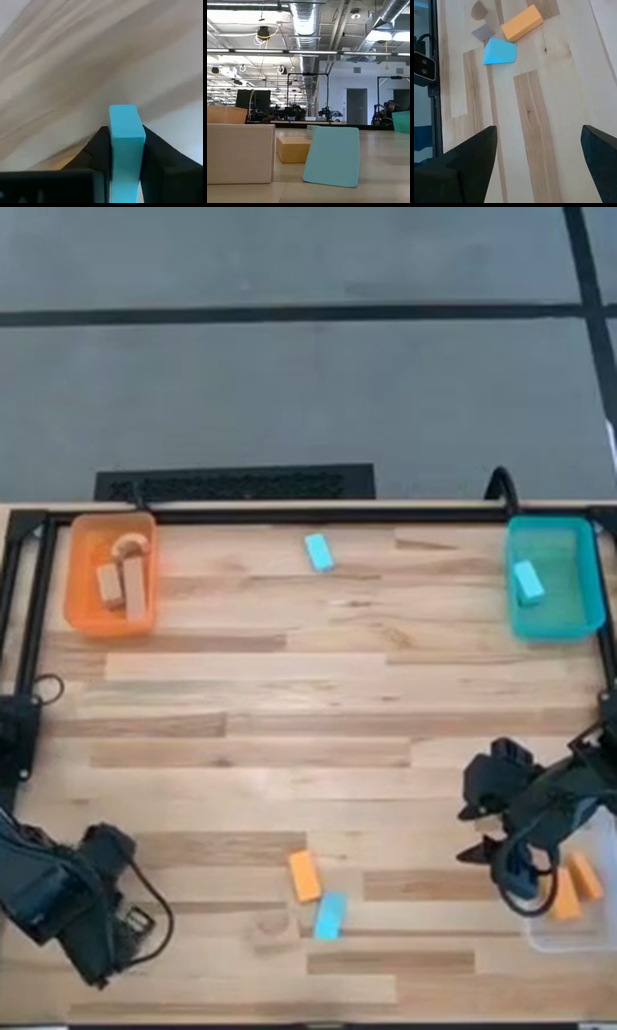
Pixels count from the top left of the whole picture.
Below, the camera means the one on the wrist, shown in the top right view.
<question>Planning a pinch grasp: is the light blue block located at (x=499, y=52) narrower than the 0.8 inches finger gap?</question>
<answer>No.</answer>
